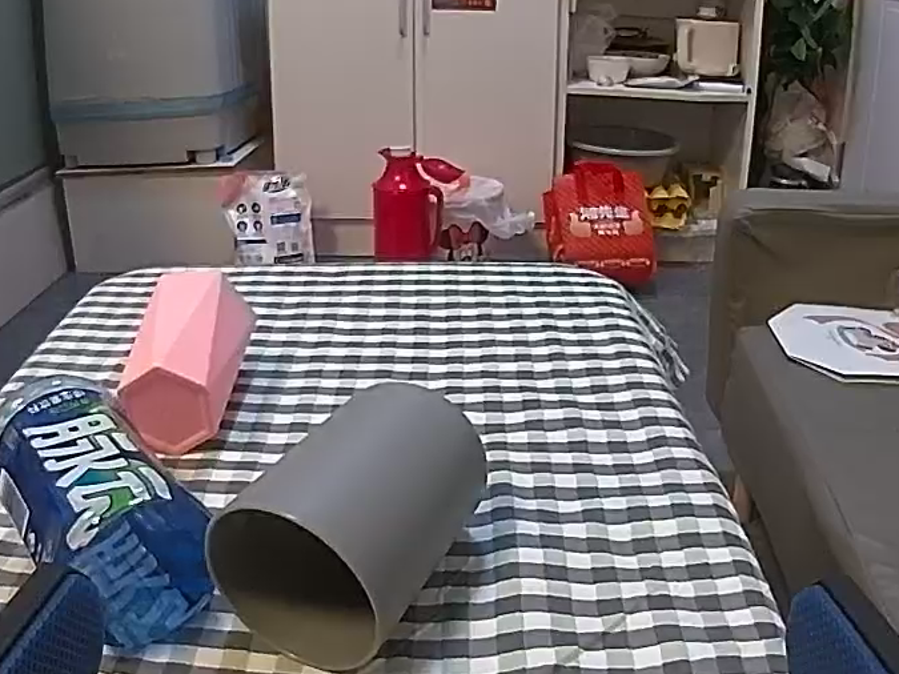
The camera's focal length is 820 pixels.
the grey cup near x=320, y=598 how wide
1: 10.0 cm
2: 6.5 cm
3: 15.3 cm
4: 23.3 cm

2: 6.5 cm

Let me know the depth of the blue labelled bottle near x=91, y=502.
1: 25.4 cm
2: 14.2 cm
3: 7.9 cm

1: 25.4 cm

Guess the length of the grey cup near x=320, y=598.
1: 7.5 cm
2: 5.0 cm
3: 11.3 cm

3: 11.3 cm

